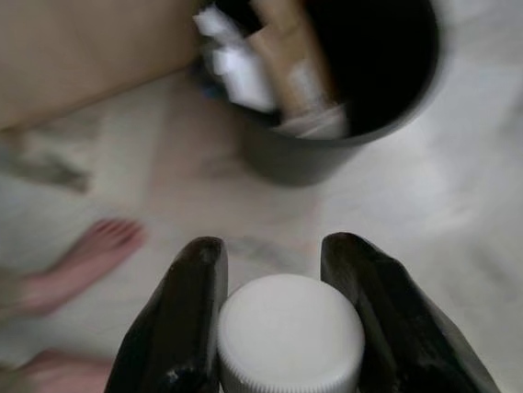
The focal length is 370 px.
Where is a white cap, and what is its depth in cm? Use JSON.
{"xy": [289, 345], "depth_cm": 6.6}
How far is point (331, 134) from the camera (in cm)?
55.3
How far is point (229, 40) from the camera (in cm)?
45.0
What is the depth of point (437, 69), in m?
0.428
